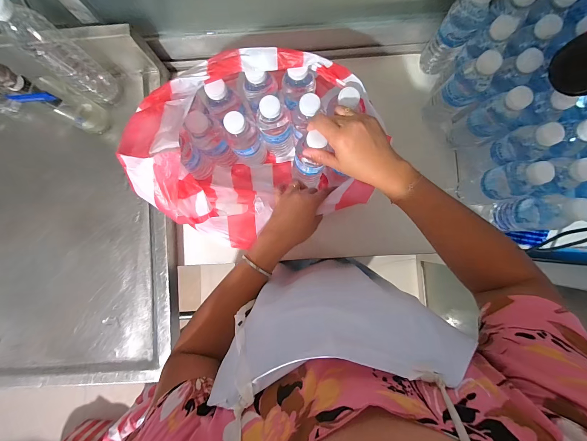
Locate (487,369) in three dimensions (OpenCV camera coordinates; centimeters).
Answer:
(17.1, 13.1, 23.7)

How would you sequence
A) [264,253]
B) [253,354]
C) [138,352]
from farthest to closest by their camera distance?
[138,352] > [264,253] > [253,354]

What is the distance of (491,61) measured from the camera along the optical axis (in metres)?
0.395

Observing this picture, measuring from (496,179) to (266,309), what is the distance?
44.2 centimetres

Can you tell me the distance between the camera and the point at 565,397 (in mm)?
198

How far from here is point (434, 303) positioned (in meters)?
1.255

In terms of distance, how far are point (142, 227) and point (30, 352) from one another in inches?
13.08

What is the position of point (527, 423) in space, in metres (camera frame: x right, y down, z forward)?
(0.157, 0.136, 0.181)

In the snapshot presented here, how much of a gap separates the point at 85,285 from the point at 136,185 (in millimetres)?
321

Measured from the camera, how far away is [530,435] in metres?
0.175

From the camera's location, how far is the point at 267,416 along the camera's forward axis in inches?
8.08

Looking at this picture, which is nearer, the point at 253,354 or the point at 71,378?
the point at 253,354

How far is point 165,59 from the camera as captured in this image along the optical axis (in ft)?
1.833

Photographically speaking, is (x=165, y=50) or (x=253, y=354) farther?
(x=165, y=50)

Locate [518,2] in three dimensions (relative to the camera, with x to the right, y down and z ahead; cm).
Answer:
(33.8, -32.8, 40.6)

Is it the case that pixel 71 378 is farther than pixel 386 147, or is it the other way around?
pixel 71 378

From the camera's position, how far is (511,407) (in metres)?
0.192

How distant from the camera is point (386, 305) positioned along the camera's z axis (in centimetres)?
29.8

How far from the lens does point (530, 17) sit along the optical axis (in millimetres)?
436

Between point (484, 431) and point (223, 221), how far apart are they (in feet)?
1.216

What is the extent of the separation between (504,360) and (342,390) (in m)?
0.156

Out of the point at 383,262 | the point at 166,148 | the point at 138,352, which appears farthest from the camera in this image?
the point at 383,262

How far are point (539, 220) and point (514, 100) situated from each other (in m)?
0.186
